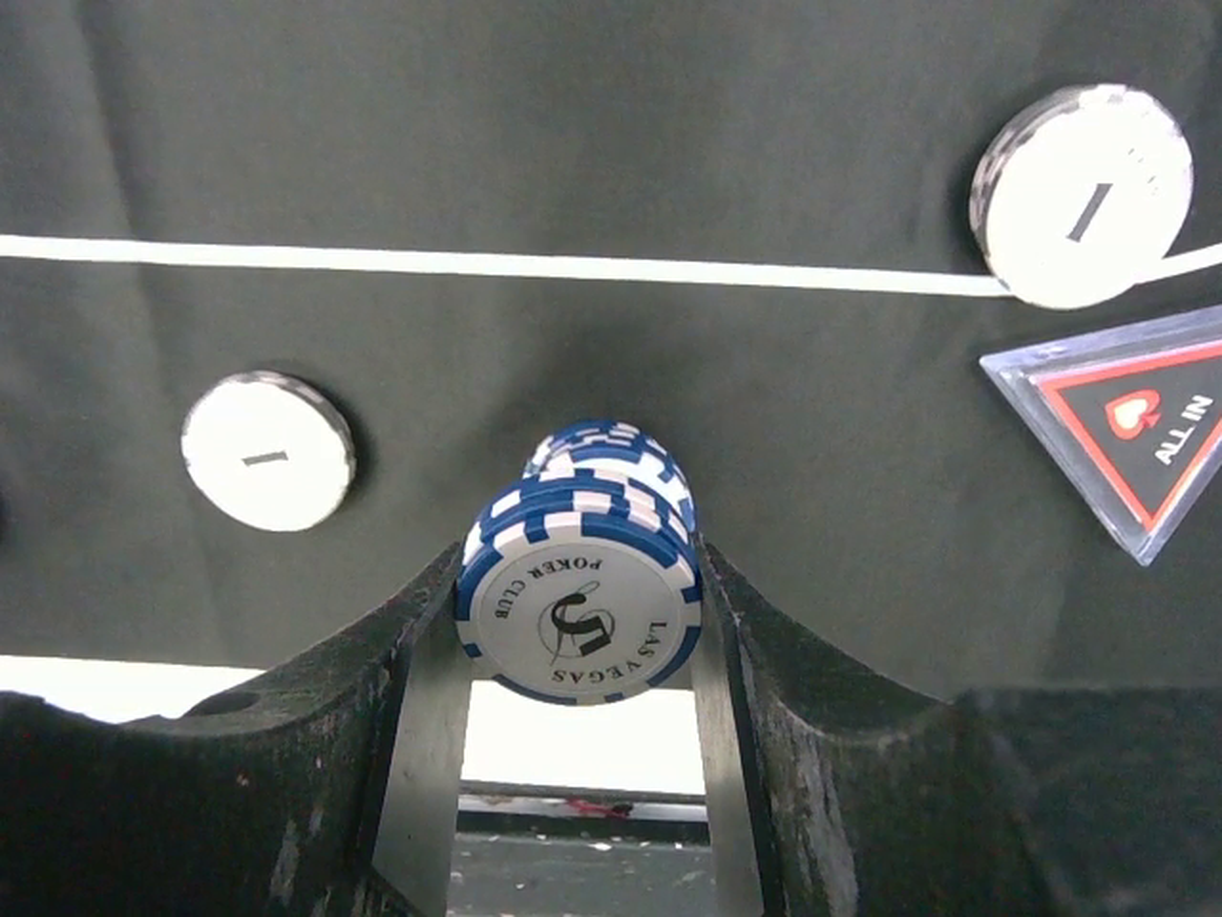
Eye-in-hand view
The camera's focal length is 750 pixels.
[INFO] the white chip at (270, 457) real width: 4 cm.
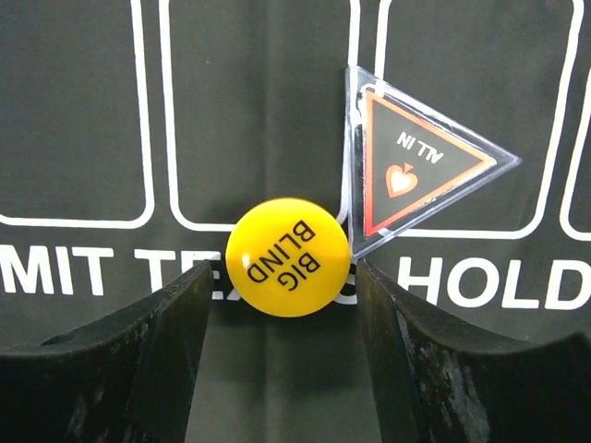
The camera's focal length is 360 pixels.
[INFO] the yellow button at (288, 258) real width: 5 cm.
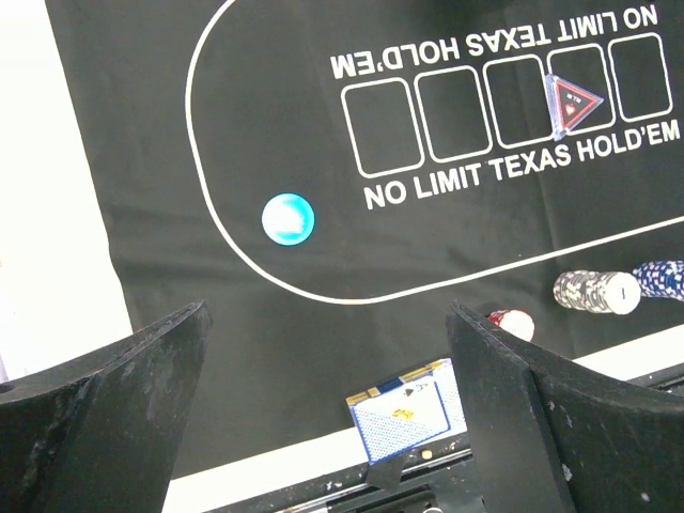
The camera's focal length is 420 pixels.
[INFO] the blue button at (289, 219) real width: 5 cm.
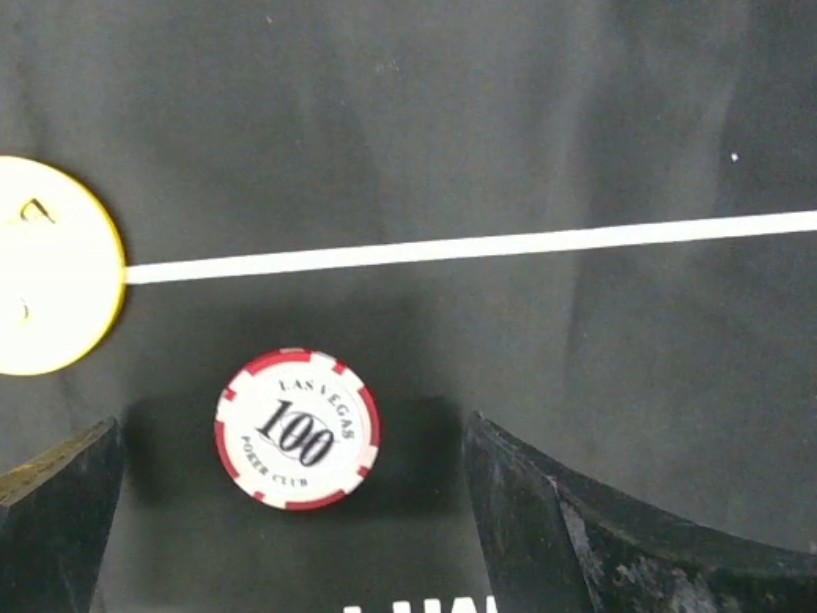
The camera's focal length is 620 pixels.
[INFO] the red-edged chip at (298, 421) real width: 4 cm.
